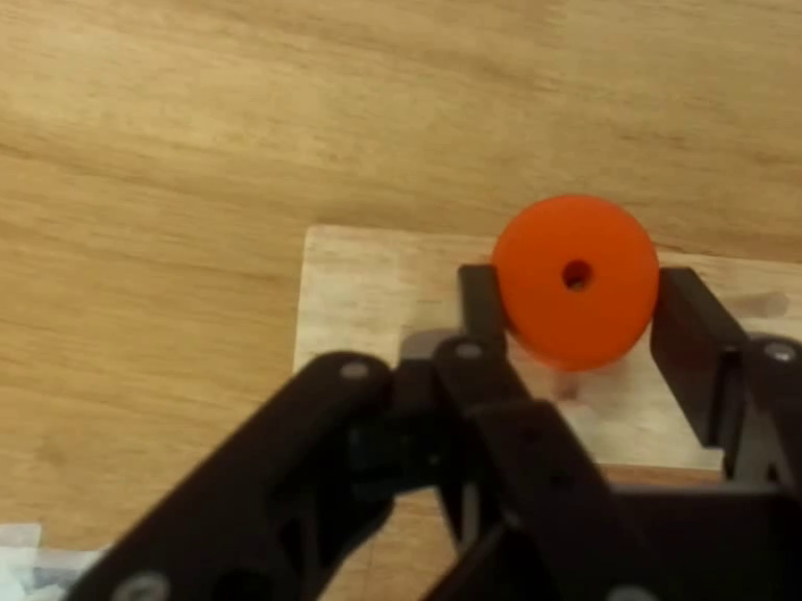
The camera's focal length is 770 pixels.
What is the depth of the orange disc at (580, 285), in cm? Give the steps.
True size ~ 3.7 cm
Opposite edges: (557, 197), (603, 367)
Size in pixels = sqrt((603 - 557)**2 + (367 - 197)**2) = 176 px
Depth = focal length * true size / size in pixels = 770 * 3.7 / 176 = 16.2 cm
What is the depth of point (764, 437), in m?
0.102
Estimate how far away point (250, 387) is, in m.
0.194
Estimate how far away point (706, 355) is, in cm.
13.5
